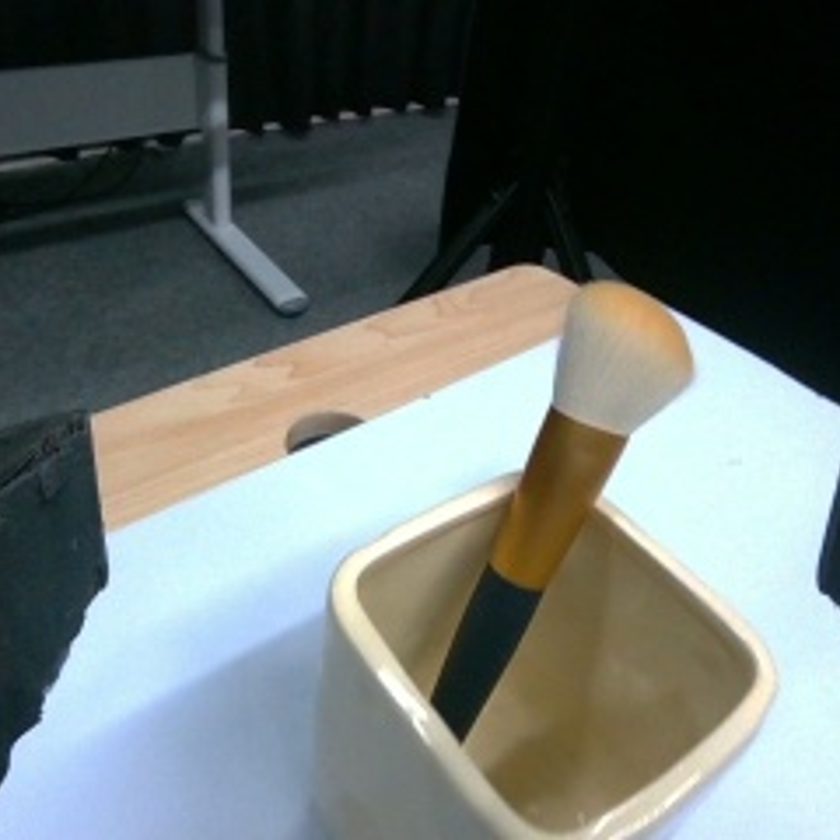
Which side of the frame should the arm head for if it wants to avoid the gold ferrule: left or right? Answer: left
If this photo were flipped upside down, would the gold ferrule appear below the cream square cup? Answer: yes
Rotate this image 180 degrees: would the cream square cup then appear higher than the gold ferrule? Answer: yes
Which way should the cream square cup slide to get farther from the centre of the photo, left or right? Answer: right
